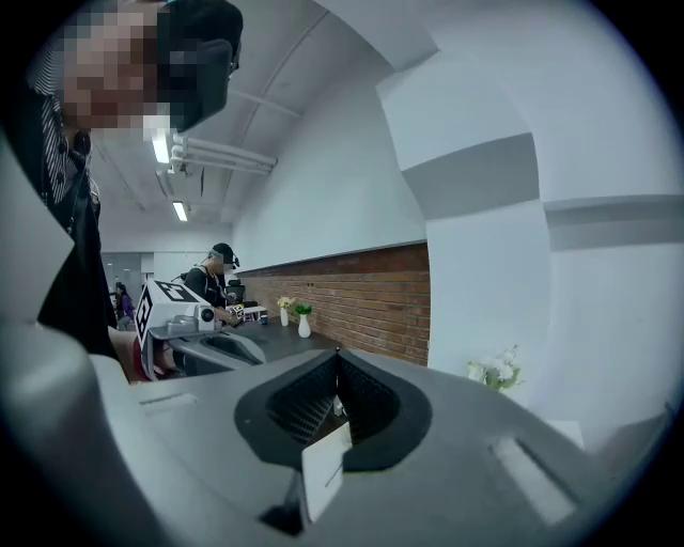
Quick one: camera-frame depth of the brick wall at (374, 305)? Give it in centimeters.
I'd say 89.7 cm.
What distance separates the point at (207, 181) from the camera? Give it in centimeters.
I'd say 218.4 cm.
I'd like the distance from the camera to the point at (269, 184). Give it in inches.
Around 67.6 in.
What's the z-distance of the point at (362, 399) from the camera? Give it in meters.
I'd estimate 0.075 m.
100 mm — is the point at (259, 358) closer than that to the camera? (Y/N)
N
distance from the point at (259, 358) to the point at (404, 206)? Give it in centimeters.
That's roughly 67.1 cm.
